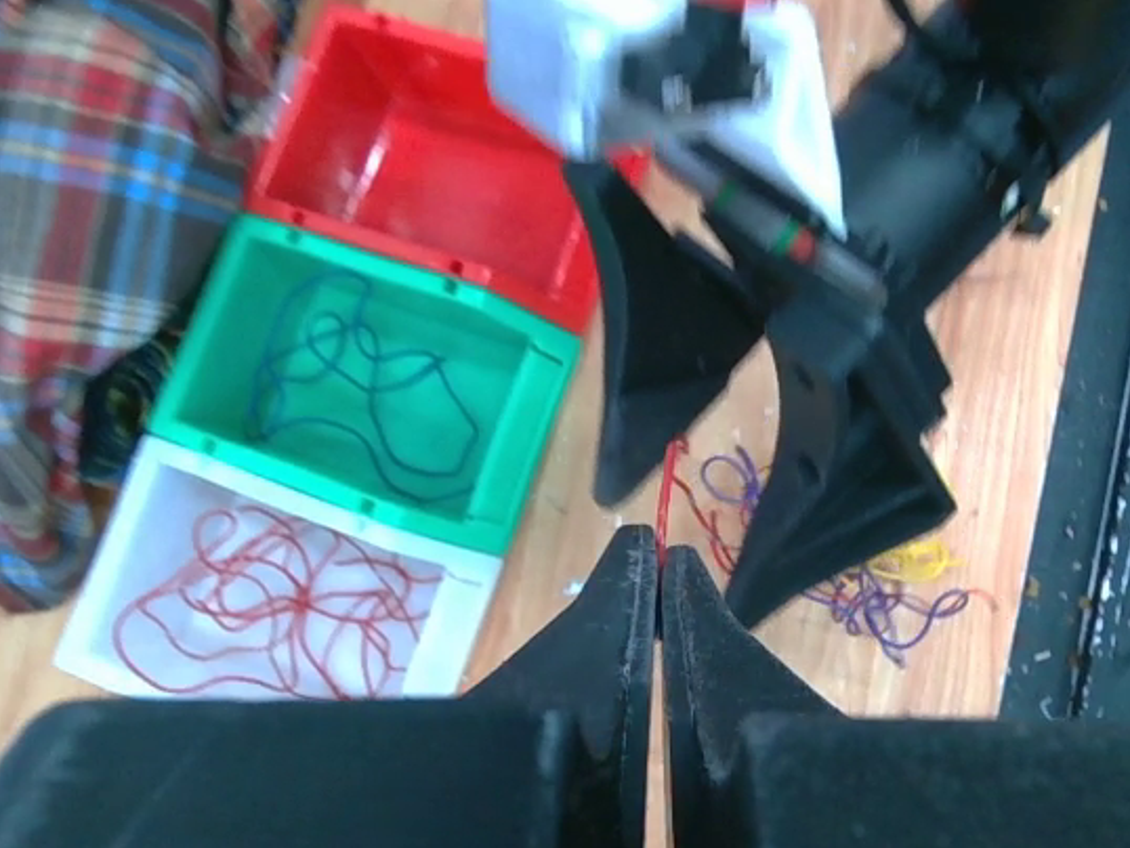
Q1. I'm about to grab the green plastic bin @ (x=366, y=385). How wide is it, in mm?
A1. I'd say 120 mm.

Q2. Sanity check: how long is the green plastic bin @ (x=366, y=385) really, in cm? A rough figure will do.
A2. around 19 cm

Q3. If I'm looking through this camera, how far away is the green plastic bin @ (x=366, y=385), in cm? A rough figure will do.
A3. Maybe 52 cm.

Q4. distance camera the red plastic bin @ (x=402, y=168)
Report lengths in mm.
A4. I'd say 533 mm.

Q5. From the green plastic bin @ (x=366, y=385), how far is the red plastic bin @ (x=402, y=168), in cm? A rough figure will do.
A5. Around 13 cm, point to point.

